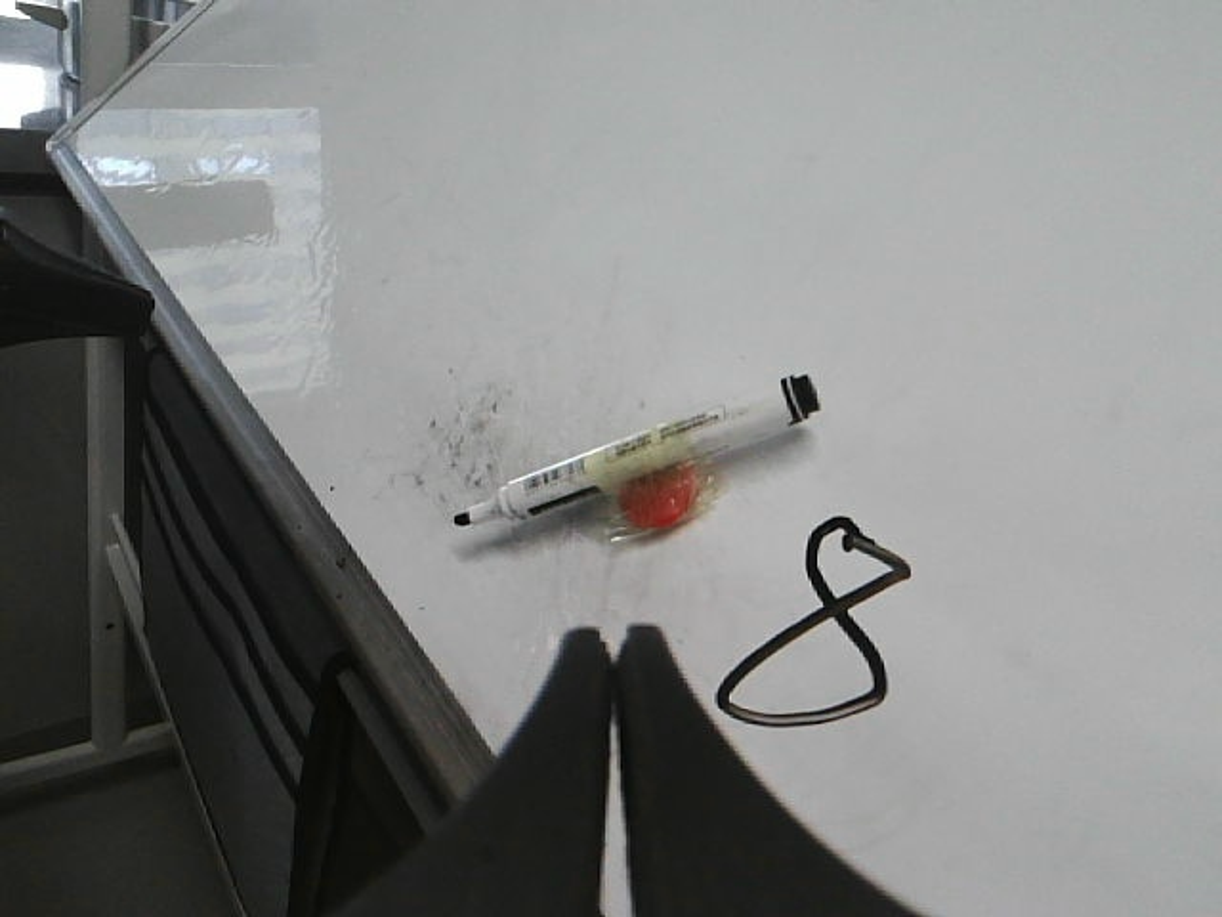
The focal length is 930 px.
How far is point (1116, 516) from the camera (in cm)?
25.2
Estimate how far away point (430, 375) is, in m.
0.423
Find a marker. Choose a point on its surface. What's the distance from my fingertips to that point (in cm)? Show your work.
Where the fingertips would meet: at (624, 692), depth ≈ 11.7 cm
Marker: at (722, 428), depth ≈ 31.3 cm
Forward = object depth - fingertip depth = 31.3 - 11.7 = 19.6 cm
Right of the fingertips ≈ 3.4 cm
Down from the fingertips ≈ -3.5 cm
Distance = √(forward² + right² + down²) = √(19.6² + 3.4² + (-3.5)²) = 20.2 cm
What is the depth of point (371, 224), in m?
0.512
